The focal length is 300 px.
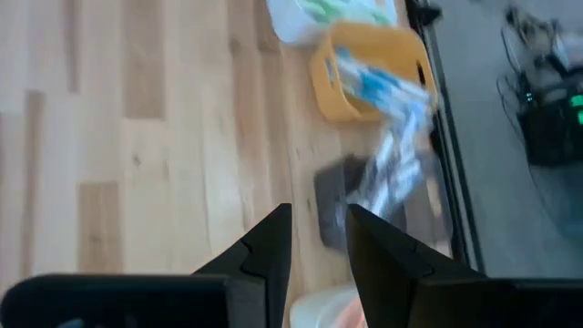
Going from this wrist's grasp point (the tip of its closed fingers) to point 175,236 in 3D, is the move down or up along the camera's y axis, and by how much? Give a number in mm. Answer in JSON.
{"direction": "down", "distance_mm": 64}

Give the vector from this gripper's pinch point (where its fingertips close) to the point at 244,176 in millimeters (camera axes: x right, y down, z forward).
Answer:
(-75, -4, 288)

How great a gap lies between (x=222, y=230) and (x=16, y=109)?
25.0 cm

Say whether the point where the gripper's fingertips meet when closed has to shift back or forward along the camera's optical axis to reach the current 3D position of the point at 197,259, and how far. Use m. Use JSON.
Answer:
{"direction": "forward", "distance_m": 0.241}

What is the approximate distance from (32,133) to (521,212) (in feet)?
9.494

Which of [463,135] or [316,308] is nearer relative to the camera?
[316,308]

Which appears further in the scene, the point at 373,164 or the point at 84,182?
the point at 373,164

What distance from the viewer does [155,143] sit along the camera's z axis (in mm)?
354

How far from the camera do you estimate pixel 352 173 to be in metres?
0.446

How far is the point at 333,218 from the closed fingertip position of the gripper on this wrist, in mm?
317

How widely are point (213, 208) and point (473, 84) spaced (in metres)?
2.620

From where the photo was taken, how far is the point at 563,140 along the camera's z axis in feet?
7.678

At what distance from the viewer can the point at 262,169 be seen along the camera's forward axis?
41.2 cm

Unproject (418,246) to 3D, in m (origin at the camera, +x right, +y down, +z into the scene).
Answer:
(0.031, 0.020, 0.071)

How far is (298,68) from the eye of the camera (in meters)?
0.473

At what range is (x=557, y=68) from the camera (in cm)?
287.2

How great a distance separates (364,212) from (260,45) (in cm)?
41.3

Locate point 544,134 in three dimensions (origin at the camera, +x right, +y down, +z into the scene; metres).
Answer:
(2.103, -0.260, 2.435)

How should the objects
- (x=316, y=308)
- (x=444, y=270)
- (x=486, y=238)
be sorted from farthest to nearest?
(x=486, y=238) → (x=316, y=308) → (x=444, y=270)

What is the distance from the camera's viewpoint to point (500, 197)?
2.207 m

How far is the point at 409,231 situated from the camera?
0.502m

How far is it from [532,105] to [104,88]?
3339 millimetres

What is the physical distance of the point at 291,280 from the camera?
1.311ft

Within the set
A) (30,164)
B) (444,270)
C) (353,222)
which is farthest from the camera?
(30,164)

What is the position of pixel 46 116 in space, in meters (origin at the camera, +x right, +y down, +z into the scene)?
(-0.261, -0.052, 0.310)

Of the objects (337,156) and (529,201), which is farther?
(529,201)

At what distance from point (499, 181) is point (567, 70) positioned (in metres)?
1.565
